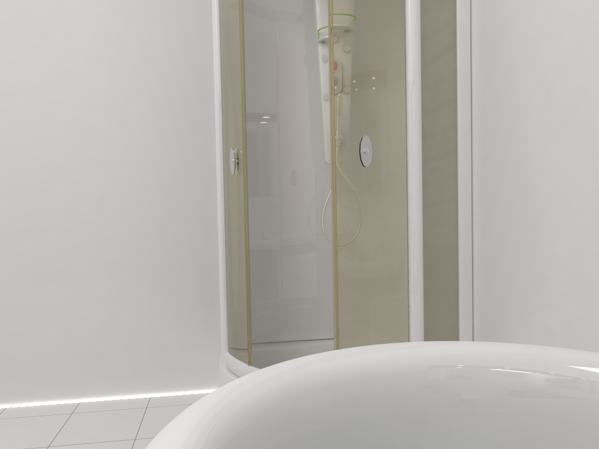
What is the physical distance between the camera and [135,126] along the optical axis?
8.29 feet

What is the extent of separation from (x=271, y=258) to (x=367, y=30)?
1.26 m

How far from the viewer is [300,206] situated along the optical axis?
2.64 meters

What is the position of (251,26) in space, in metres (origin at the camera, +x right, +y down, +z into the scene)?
(-0.24, -0.98, 2.57)

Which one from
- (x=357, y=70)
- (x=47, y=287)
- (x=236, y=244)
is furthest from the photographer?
(x=47, y=287)

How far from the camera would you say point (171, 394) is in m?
2.60

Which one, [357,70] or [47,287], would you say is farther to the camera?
[47,287]

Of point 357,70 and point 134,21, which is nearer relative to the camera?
point 357,70

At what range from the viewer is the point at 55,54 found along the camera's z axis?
2461mm

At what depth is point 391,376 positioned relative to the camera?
996mm

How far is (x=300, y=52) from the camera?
8.57 feet

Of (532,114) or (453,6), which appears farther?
(453,6)

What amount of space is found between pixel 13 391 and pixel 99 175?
1.11m

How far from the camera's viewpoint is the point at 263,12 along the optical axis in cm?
258

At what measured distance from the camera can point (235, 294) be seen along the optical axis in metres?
2.14

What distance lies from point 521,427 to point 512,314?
714 millimetres

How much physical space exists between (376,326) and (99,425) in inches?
52.2

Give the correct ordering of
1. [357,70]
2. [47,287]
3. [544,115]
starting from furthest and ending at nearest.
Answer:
[47,287] > [357,70] > [544,115]

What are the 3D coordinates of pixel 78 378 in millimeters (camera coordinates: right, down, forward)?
(-1081, 752, 2532)

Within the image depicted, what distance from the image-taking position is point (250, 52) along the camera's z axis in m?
2.57

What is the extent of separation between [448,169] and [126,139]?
1548 mm

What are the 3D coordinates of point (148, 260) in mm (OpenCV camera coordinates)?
(-747, 178, 2561)

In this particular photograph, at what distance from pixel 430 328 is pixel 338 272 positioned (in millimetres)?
388
